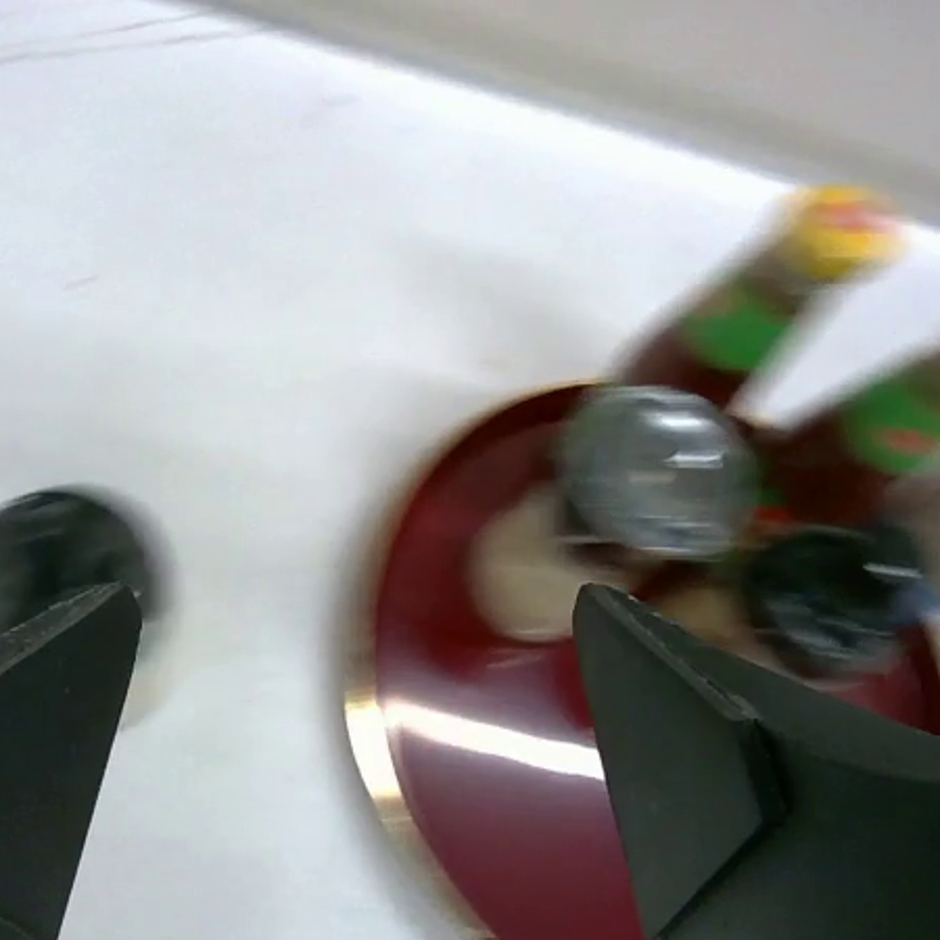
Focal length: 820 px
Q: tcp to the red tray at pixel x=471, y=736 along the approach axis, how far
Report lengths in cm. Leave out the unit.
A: 7.1
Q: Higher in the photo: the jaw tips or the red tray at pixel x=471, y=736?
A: the jaw tips
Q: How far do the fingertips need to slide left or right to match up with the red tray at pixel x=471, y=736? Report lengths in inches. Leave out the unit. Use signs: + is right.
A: +1.8
